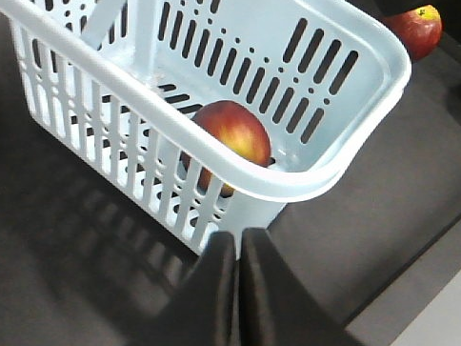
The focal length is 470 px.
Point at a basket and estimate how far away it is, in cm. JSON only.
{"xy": [150, 58], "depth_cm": 26.0}
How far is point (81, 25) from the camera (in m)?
0.407
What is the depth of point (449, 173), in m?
0.499
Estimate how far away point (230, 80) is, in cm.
45.0
